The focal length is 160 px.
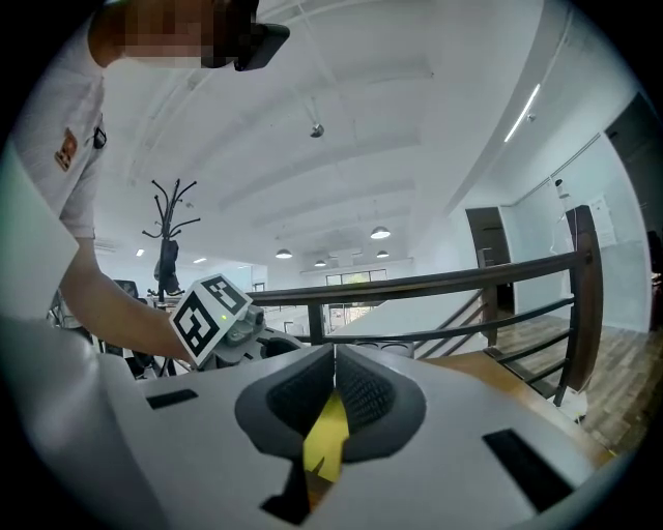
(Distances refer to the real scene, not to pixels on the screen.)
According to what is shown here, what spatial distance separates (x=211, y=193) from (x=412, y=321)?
19.212ft

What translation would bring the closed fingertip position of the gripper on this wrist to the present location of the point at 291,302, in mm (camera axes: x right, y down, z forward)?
(-202, 136, 666)

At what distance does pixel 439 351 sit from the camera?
179.9cm

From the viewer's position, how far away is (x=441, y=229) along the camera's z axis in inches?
134.36

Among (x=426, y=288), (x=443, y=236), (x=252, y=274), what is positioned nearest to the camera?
(x=426, y=288)

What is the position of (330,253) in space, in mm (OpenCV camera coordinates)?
(-83, -647, 7936)

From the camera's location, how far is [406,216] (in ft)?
18.985

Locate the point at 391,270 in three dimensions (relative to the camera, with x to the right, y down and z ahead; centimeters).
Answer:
(298.6, 25.2, 772.0)

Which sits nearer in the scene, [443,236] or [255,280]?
[443,236]

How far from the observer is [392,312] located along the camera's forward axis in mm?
2140

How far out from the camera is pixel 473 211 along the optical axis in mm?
2931

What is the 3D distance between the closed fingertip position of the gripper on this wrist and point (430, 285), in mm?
567

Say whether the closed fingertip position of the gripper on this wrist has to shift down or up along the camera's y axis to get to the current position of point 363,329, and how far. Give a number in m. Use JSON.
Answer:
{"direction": "down", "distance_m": 0.897}

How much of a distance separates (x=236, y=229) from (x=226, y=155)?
3612 millimetres

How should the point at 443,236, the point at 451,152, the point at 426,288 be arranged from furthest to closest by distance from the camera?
the point at 443,236 > the point at 451,152 > the point at 426,288

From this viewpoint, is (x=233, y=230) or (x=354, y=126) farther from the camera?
(x=233, y=230)

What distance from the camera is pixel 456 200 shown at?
7.445 feet

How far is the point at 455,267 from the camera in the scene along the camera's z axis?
2977 millimetres

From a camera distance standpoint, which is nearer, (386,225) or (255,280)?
(386,225)

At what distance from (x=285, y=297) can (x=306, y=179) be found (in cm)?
415.3

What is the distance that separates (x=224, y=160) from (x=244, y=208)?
2.161m

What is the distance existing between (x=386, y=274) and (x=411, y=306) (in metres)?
5.887

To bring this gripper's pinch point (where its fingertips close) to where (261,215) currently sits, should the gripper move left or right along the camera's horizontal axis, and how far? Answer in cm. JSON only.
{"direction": "left", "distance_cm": 267.8}

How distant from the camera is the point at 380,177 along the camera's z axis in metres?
4.000

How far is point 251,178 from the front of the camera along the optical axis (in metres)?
3.631

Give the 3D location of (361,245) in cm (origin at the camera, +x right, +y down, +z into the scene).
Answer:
(141.5, -99.4, 768.2)

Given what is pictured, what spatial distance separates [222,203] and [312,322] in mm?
5567
